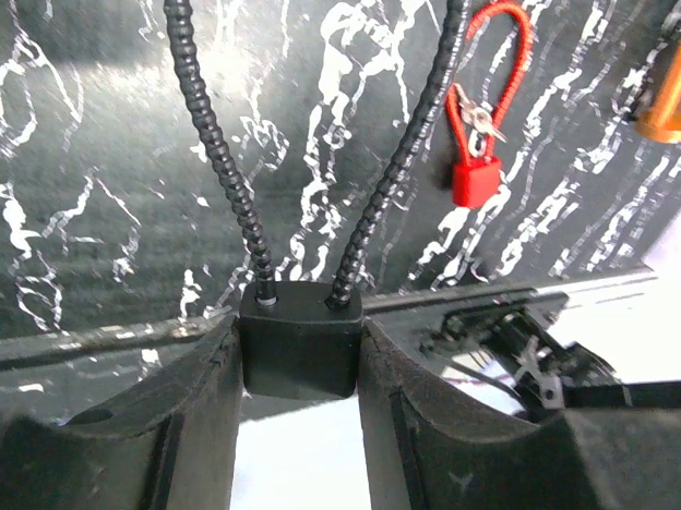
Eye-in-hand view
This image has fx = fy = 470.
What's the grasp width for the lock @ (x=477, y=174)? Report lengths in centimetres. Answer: 3.7
